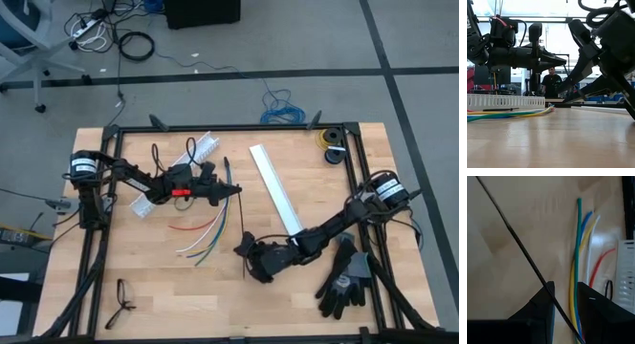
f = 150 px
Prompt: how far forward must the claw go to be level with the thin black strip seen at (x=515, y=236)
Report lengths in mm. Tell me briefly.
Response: 22 millimeters or so.

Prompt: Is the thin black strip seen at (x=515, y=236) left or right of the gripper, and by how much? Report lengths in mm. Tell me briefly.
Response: Looks like 36 millimeters left.

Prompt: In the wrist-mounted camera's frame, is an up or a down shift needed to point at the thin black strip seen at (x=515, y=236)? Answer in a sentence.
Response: Shift up, then it points at the thin black strip seen at (x=515, y=236).

